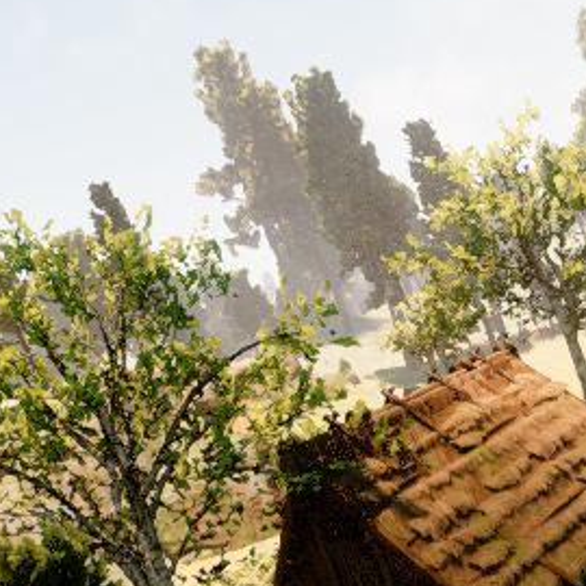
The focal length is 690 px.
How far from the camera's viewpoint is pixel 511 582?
41.2 feet

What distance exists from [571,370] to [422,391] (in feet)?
168

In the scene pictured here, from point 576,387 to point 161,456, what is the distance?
4118 centimetres

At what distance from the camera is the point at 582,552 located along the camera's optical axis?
13458 millimetres

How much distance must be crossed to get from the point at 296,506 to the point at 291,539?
1244mm

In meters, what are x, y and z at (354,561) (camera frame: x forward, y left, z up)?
(15.66, -1.47, -6.34)

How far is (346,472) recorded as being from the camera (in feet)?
49.5

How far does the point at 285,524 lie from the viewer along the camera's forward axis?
16.5 m

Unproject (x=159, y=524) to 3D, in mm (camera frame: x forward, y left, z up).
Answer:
(39408, 7143, -13094)

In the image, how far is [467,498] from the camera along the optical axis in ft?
47.6

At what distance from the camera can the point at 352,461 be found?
1549 centimetres

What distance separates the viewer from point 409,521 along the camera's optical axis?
1392 cm

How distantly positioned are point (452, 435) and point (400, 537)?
3.61 metres

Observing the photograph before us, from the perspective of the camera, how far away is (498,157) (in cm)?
3172

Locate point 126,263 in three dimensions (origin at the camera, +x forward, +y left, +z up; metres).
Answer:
(14.76, 3.09, 0.43)

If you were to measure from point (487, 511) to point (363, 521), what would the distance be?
2.77 m

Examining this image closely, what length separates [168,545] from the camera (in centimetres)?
3890
